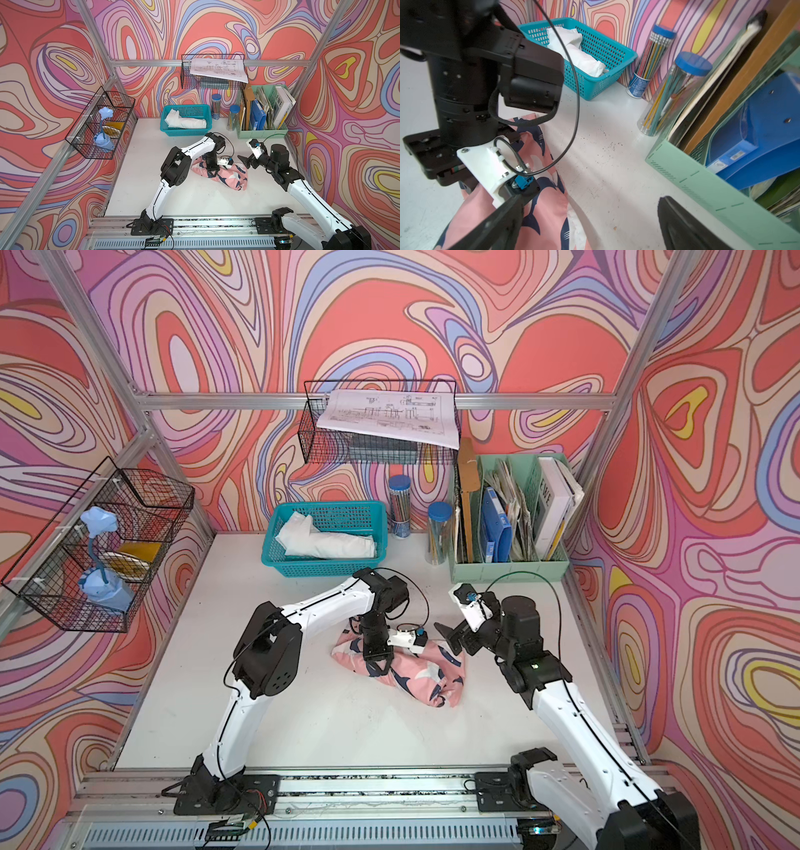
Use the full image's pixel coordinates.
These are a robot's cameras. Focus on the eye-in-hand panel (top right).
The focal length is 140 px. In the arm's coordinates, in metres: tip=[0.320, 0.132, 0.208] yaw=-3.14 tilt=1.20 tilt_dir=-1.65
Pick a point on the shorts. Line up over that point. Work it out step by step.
Shorts: at (551, 216)
Spot straight below the gripper: (571, 235)
Gap right in the picture ≈ -0.037 m
Gap up in the picture ≈ 0.024 m
Picture right, in the arm's axes = (cos(yaw), sin(yaw)) = (cos(-3.14), sin(-3.14)) = (-1.000, -0.002)
Picture up, in the arm's axes = (-sin(yaw), cos(yaw)) = (0.002, -1.000)
Move = gap right × picture right + gap up × picture up = -0.037 × (-1.000, -0.002) + 0.024 × (0.002, -1.000) = (0.037, -0.024) m
Goal = tip + move = (0.320, 0.132) + (0.037, -0.024) = (0.357, 0.108) m
Length of the move = √(0.037² + (-0.024)²) = 0.044 m
Lined up before moving (within 0.02 m)? 0.044 ≥ 0.02, so no
